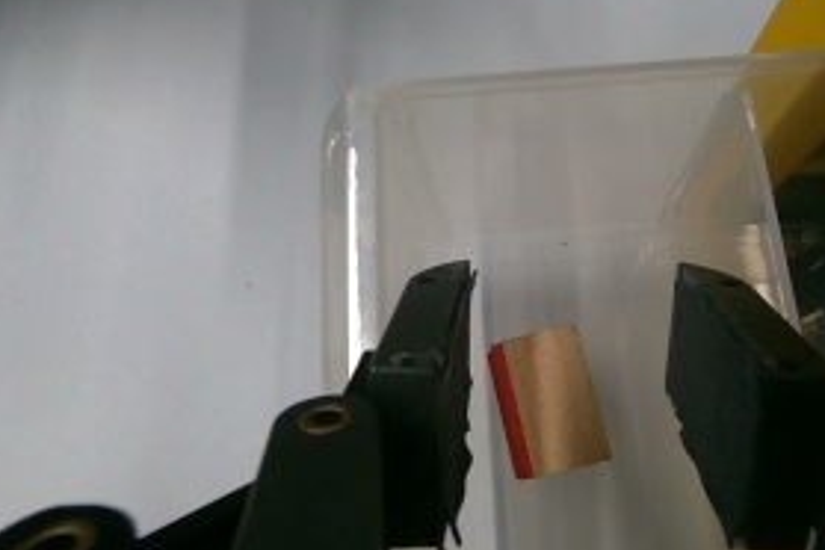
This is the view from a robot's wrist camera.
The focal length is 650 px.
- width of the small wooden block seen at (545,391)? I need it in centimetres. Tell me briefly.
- Best guess: 2.4 cm.
